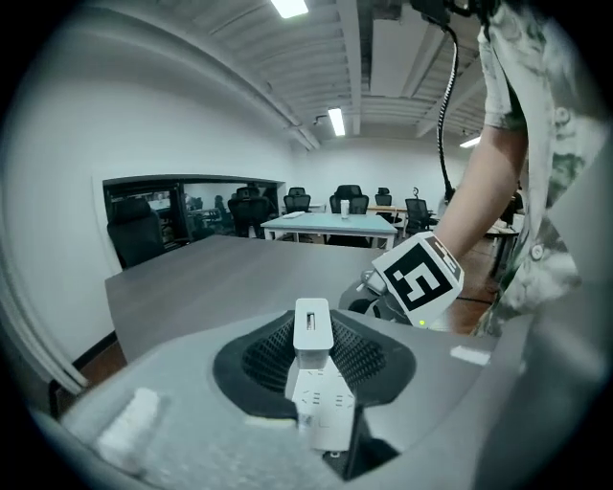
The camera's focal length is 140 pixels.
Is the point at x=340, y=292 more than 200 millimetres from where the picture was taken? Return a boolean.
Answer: true
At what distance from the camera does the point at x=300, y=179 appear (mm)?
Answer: 3773
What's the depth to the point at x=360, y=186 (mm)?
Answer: 3367
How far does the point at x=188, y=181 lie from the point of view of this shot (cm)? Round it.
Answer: 135
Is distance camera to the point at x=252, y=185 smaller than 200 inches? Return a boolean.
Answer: true
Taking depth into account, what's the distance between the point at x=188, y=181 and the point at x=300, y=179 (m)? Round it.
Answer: 2.89
